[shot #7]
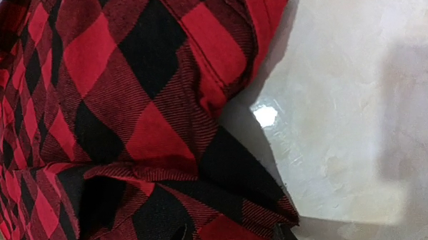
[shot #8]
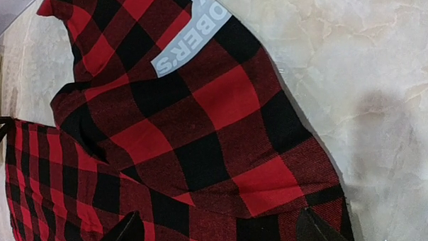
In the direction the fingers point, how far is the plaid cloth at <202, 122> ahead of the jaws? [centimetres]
Approximately 8.8 cm.
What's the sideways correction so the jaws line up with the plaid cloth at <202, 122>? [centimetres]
Maybe 1.2 cm left.
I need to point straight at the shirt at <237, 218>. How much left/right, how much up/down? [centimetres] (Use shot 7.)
You'd go 0.2 cm right and 0.7 cm up.
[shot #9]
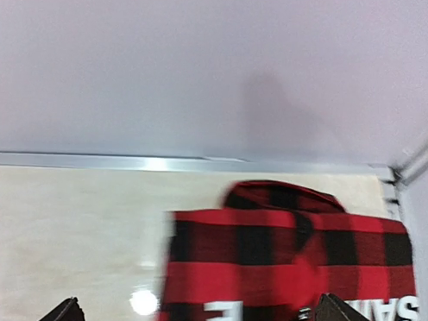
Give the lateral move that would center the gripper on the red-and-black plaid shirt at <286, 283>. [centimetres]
8.1 cm right, more or less.
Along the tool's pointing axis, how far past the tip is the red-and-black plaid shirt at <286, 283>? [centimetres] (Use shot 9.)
Approx. 11.4 cm.
